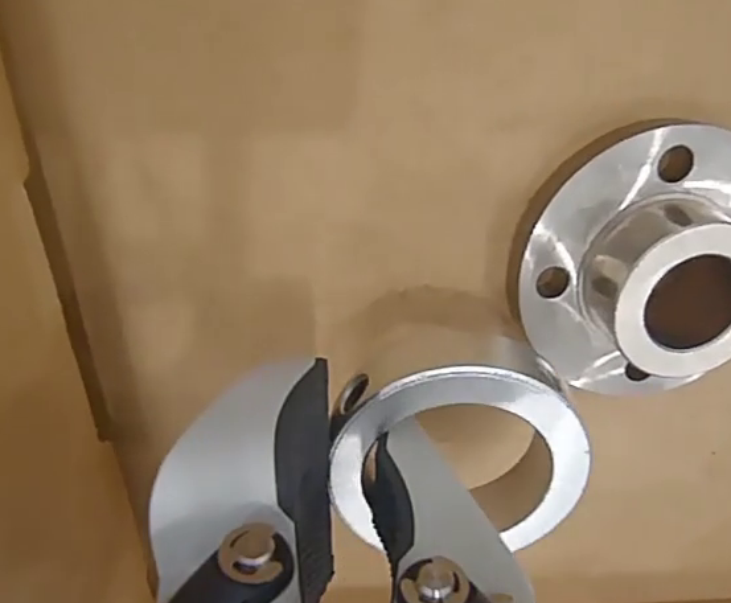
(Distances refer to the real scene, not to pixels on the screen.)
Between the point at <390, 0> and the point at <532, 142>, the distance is 4 cm.
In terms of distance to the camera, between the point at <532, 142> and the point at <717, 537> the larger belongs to the point at <717, 537>.
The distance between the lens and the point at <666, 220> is 12 cm.
